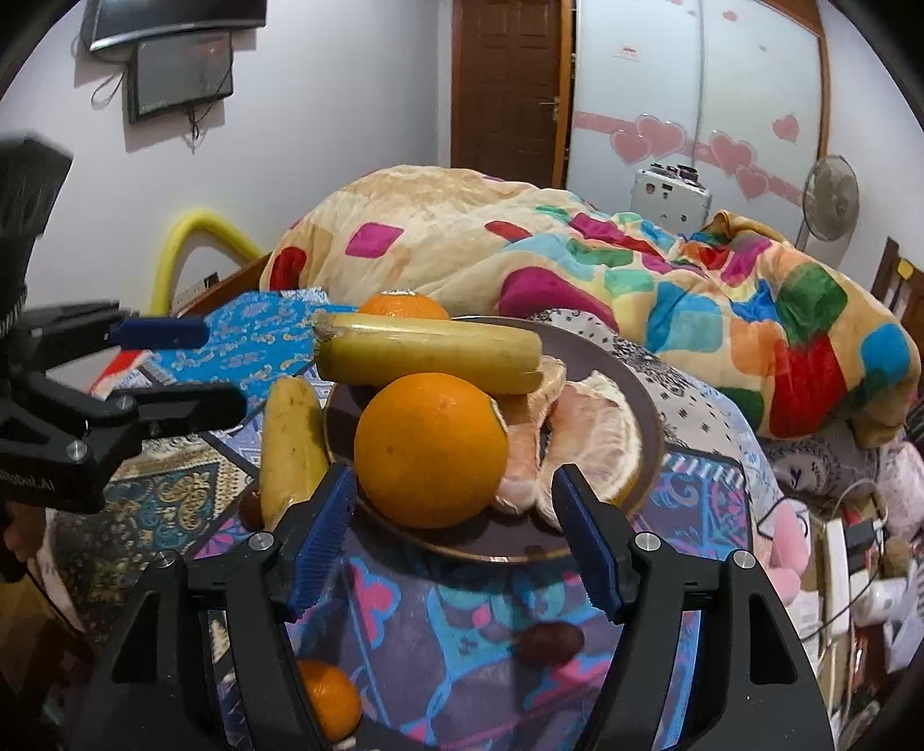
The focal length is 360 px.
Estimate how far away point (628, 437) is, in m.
0.159
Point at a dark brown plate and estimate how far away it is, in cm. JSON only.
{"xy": [497, 549], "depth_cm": 13.1}
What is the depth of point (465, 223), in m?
0.559
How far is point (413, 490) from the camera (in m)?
0.121
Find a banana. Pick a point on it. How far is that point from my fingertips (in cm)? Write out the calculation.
Where the fingertips would meet: at (454, 481), depth ≈ 12.9 cm
Banana: at (428, 353), depth ≈ 15.2 cm
Ahead = object depth - fingertip depth = 15.2 - 12.9 = 2.3 cm
Right of the fingertips ≈ -1.1 cm
Down from the fingertips ≈ -4.9 cm
Straight-line distance = √(ahead² + right² + down²) = √(2.3² + (-1.1)² + (-4.9)²) = 5.5 cm
